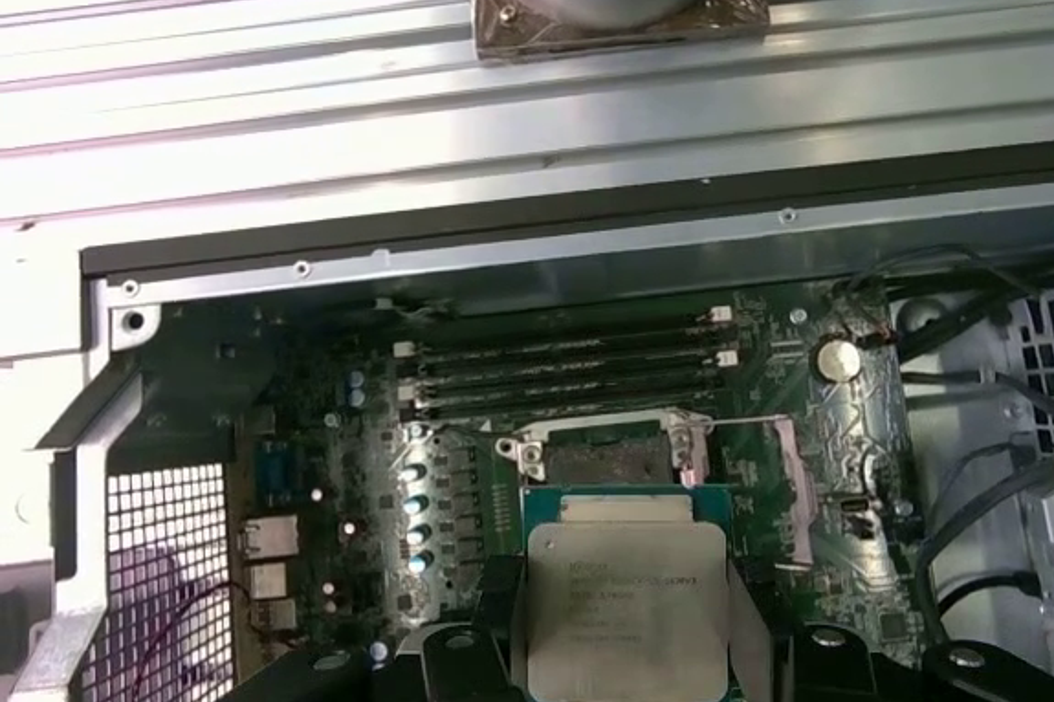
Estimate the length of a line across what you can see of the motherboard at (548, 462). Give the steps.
Actual size ≈ 30.7 cm
Edges: (252, 453), (914, 474)
Apparent size = √((914 - 252)² + (474 - 453)²) = 662 px
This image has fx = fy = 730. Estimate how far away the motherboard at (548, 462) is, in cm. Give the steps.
Depth = focal length · actual size / apparent size = 730 · 30.7 / 662 = 33.9 cm
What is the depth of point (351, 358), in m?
0.351
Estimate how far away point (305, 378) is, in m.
0.350
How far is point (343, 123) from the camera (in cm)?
39.0
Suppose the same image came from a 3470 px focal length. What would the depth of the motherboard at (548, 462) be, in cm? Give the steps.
Depth = focal length · actual size / apparent size = 3470 · 30.7 / 662 = 160.9 cm
